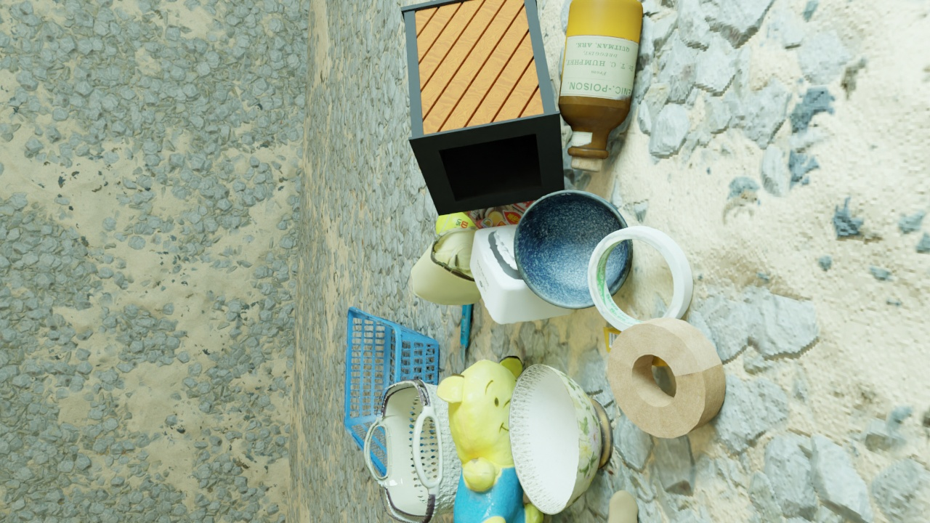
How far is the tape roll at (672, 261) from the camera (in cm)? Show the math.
Endpoints: (587, 278), (692, 278)
Physical span ≈ 9.1 cm
Span in the image = 692 - 587 = 105 px
Focal length ≈ 670 px
Depth = focal length · physical span / span in the image = 670 · 9.1 / 105 = 58.1 cm
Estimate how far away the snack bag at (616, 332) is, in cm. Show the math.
Endpoints: (606, 326), (666, 366)
Physical span ≈ 6.5 cm
Span in the image = √((666 - 606)² + (366 - 326)²) = 72 px
Depth = focal length · physical span / span in the image = 670 · 6.5 / 72 = 60.5 cm
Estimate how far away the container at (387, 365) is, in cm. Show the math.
Endpoints: (388, 320), (382, 474)
Physical span ≈ 28.6 cm
Span in the image = √((388 - 382)² + (474 - 320)²) = 154 px
Depth = focal length · physical span / span in the image = 670 · 28.6 / 154 = 124.4 cm
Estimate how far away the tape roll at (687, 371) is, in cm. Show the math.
Endpoints: (666, 318), (666, 438)
Physical span ≈ 9.8 cm
Span in the image = 438 - 318 = 120 px
Depth = focal length · physical span / span in the image = 670 · 9.8 / 120 = 54.7 cm
